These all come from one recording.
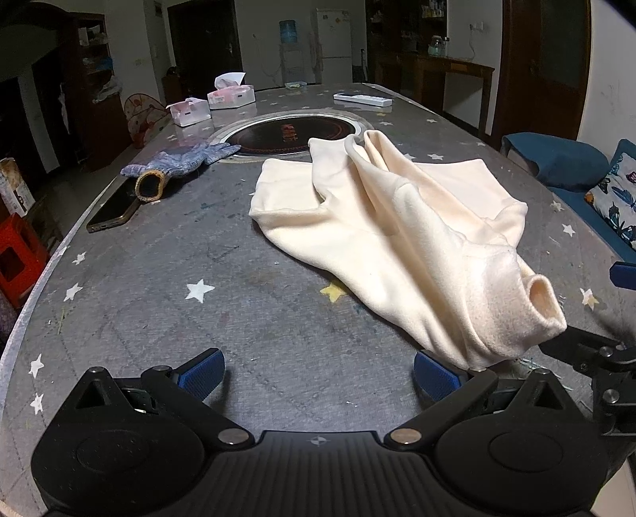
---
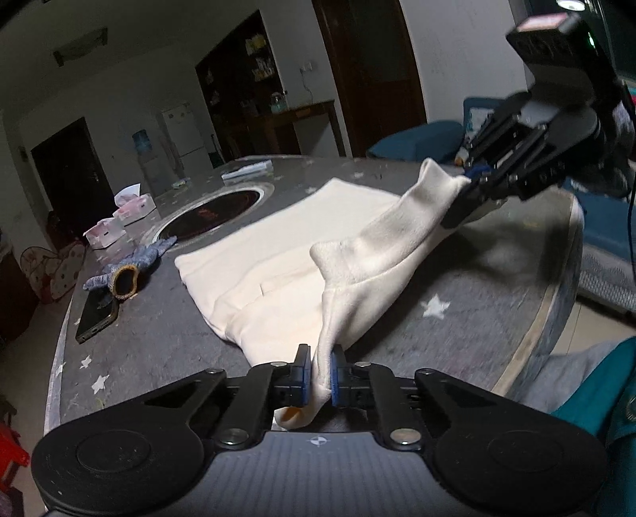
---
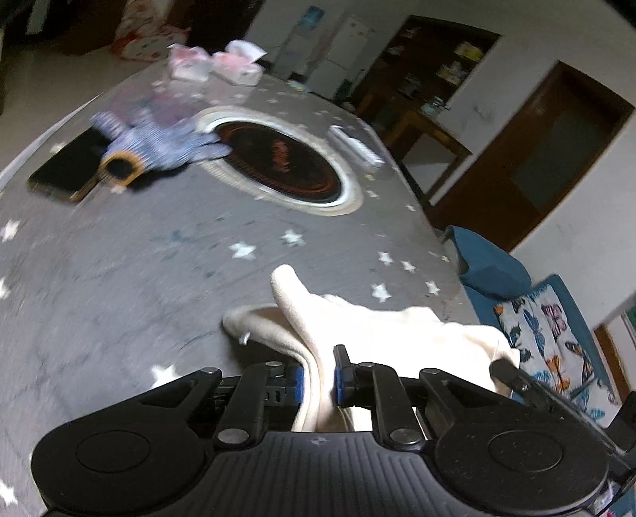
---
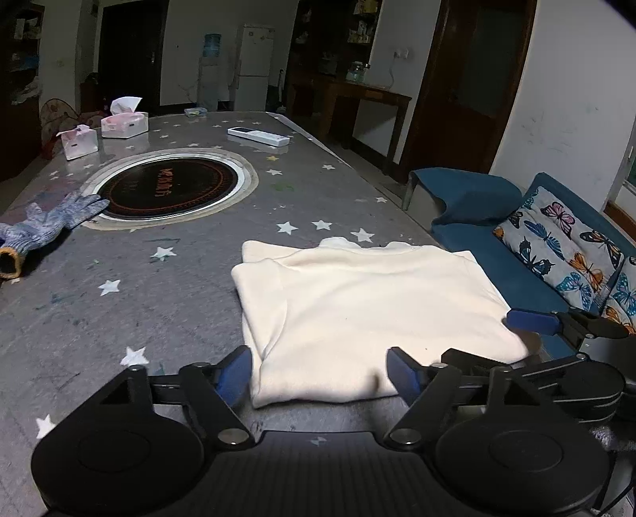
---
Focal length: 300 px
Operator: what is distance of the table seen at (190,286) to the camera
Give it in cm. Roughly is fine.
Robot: Roughly 25 centimetres
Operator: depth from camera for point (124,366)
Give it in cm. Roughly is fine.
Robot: Roughly 17 centimetres
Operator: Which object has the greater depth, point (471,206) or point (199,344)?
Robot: Point (471,206)
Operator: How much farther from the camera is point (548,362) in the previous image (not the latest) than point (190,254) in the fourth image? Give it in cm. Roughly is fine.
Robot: 82 centimetres
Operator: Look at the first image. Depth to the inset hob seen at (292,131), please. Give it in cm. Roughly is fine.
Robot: Roughly 50 centimetres
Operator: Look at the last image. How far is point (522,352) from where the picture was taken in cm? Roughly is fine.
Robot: Roughly 23 centimetres
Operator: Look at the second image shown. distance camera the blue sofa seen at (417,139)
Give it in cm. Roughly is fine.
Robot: Roughly 129 centimetres
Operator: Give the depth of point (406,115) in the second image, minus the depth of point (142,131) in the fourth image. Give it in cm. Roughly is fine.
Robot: 149 centimetres
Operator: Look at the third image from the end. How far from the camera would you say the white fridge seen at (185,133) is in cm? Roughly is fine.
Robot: Roughly 382 centimetres
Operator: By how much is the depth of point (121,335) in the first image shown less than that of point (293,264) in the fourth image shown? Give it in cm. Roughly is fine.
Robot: 7 centimetres
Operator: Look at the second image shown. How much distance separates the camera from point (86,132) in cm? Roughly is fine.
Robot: Roughly 307 centimetres
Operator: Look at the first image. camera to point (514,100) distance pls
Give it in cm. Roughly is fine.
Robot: Roughly 165 centimetres
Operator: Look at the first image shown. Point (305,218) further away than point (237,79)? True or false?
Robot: False
